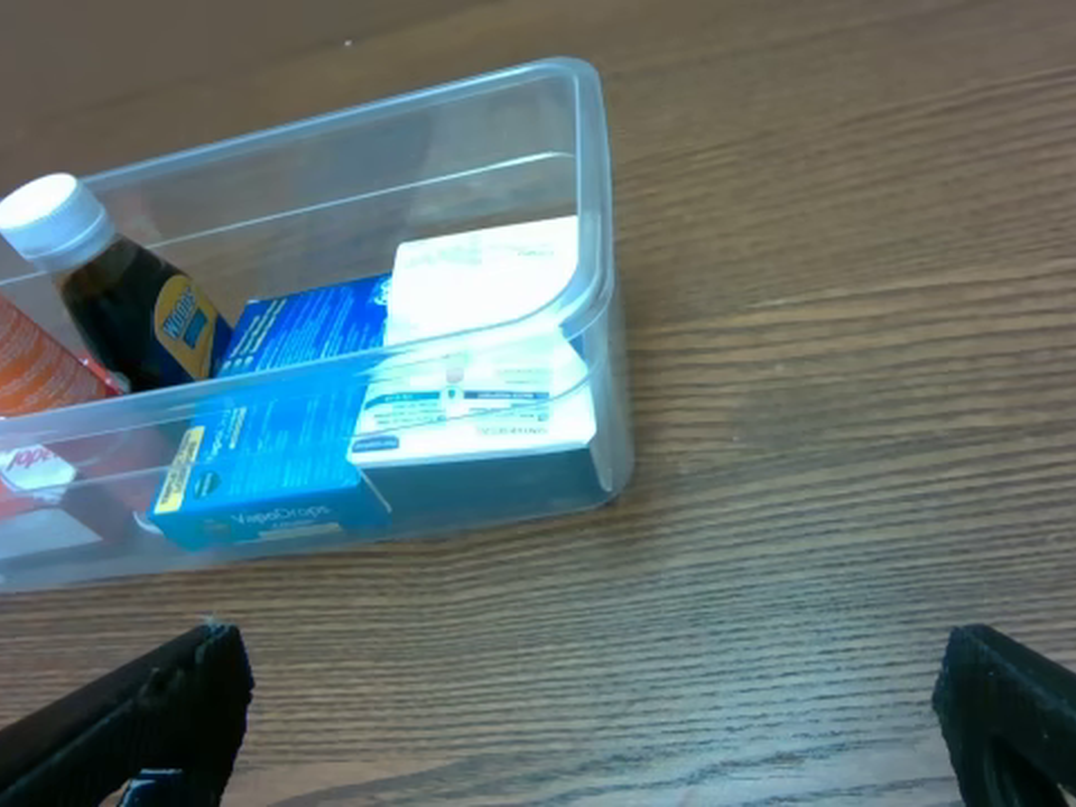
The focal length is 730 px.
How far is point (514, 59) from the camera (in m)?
0.479
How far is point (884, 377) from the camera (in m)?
0.255
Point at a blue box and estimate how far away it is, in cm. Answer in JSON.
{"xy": [263, 483], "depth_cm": 24.6}
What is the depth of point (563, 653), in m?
0.222
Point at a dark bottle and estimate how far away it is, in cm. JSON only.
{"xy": [153, 328], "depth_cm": 27.2}
